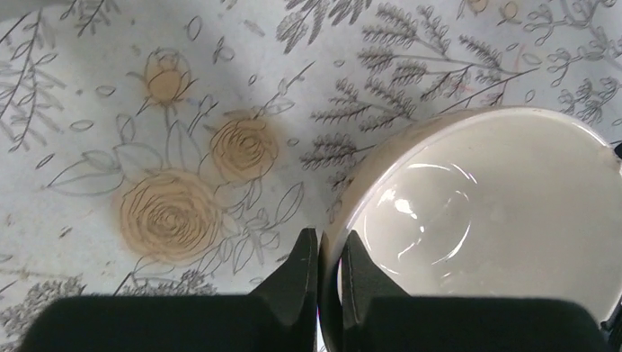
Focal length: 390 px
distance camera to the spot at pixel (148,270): 166 millimeters
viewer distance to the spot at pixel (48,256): 157 millimeters
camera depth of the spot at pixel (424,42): 165 millimeters
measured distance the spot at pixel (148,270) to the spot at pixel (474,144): 143 millimeters
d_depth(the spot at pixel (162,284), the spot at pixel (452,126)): 57 millimeters
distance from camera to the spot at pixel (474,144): 149 millimeters
